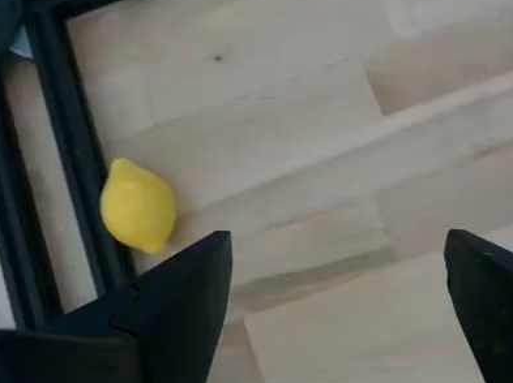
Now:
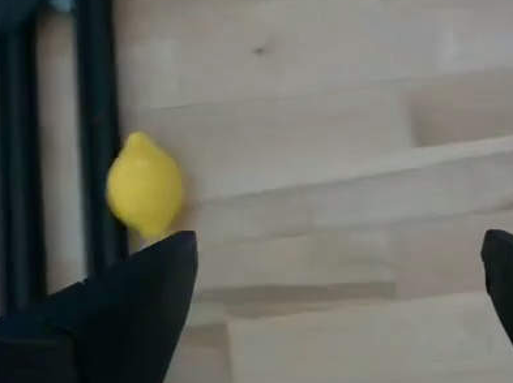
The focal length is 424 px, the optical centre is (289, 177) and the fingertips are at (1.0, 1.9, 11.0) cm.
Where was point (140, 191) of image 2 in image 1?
[134, 211]
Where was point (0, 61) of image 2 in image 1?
out of view
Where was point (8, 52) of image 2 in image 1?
out of view
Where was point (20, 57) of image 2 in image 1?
out of view
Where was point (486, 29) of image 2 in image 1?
out of view
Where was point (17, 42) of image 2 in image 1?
out of view
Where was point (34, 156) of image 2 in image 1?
[28, 202]
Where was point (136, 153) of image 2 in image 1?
[122, 177]
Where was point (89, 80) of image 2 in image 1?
[64, 119]
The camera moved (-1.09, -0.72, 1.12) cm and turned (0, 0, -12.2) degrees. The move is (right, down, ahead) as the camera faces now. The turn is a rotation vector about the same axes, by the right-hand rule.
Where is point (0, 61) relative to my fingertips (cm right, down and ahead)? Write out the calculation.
Same point in image 1: out of view, so can't triangulate
Depth by eye ≈ 25.6 cm
Right of the camera ≈ -17.7 cm
Down from the camera ≈ -7.1 cm
Offset = (right, down, depth) - fingertips = (-17.7, -7.1, 25.6) - (1.0, 1.9, 11.0) = (-18.7, -9.0, 14.6) cm
Between the fingers? no
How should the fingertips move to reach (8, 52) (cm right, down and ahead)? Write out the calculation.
Same point in image 1: out of view, so can't triangulate
Depth by eye ≈ 25.8 cm
Right of the camera ≈ -17.3 cm
Down from the camera ≈ -7.7 cm
Offset = (right, down, depth) - fingertips = (-17.3, -7.7, 25.8) - (1.0, 1.9, 11.0) = (-18.3, -9.6, 14.8) cm
Between the fingers? no
